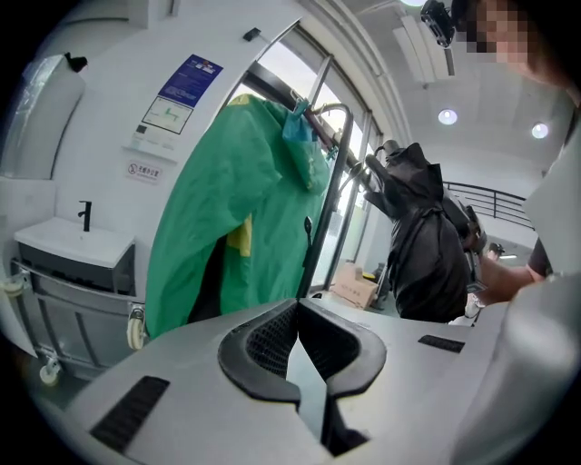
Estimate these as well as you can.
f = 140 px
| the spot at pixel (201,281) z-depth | 8 in |
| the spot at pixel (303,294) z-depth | 11 in |
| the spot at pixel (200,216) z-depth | 6 in |
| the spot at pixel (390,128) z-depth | 116 in |
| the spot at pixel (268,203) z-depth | 13 in |
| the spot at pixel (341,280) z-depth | 100 in |
